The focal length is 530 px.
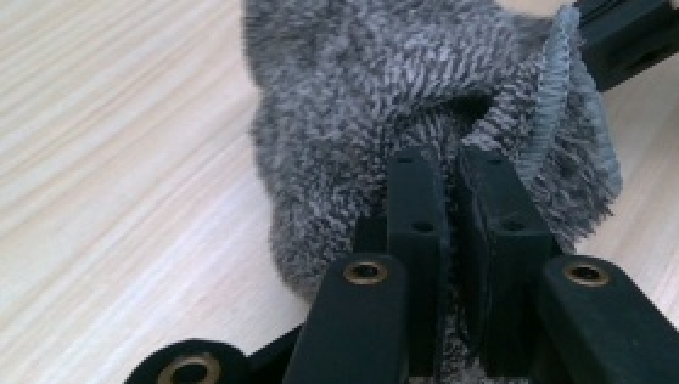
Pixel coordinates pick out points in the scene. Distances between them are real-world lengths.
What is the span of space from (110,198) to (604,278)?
15.7 cm

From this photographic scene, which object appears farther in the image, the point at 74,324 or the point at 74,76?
the point at 74,76

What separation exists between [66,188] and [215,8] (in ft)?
0.31

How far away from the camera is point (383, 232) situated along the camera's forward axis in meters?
0.09

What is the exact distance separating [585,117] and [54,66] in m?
0.20

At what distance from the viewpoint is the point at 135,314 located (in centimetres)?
15.9

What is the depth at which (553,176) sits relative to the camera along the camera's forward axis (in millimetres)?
97

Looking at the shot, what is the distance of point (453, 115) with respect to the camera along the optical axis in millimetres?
102

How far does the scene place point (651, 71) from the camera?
191mm

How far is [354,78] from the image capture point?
0.345 ft

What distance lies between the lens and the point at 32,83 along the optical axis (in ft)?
0.69

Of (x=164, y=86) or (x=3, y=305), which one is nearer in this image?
(x=3, y=305)

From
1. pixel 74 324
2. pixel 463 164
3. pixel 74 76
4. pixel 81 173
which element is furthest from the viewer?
pixel 74 76

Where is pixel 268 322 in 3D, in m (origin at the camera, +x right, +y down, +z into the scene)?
(-0.019, 0.036, 0.154)

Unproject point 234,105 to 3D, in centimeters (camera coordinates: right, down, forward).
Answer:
(-3.8, -3.2, 19.6)

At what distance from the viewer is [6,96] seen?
208 mm

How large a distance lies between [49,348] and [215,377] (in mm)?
118

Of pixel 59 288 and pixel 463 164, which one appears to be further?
pixel 59 288

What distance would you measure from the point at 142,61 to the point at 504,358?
18.5 cm

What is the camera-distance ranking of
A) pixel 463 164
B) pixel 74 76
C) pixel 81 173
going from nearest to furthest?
1. pixel 463 164
2. pixel 81 173
3. pixel 74 76

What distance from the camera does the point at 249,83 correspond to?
202 mm

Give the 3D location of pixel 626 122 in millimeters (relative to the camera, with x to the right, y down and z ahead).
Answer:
(104, -25, 179)

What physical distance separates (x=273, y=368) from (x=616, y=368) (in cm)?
4.0
